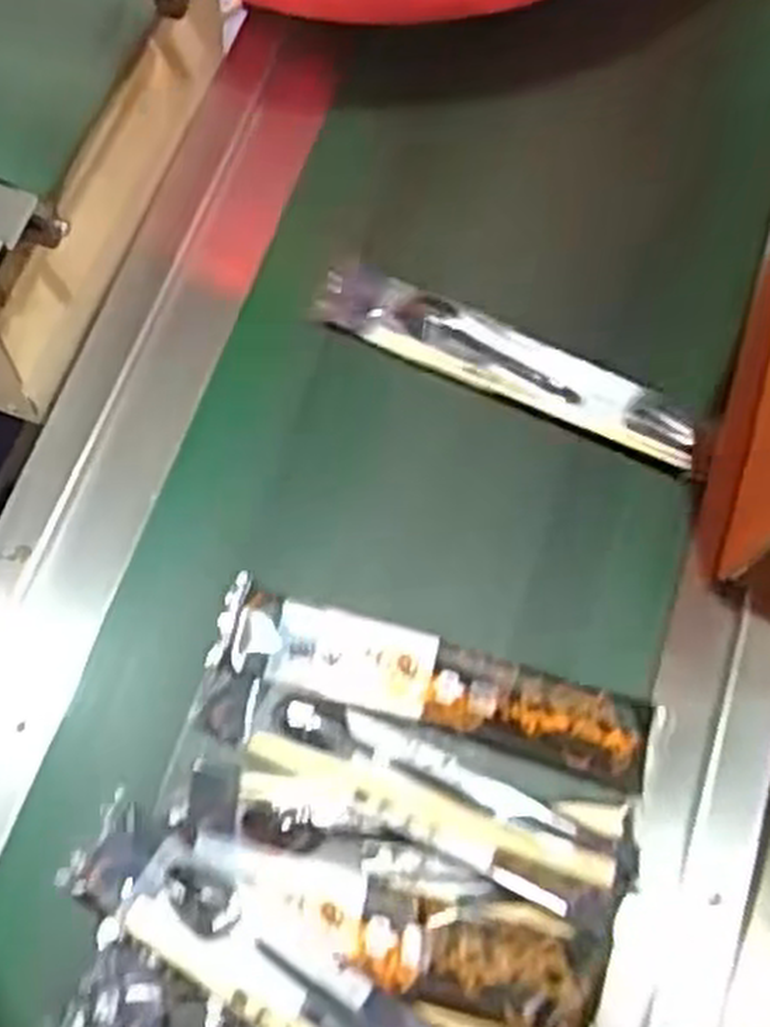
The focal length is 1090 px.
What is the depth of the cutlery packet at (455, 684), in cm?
58.4
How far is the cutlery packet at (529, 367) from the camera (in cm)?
66.0
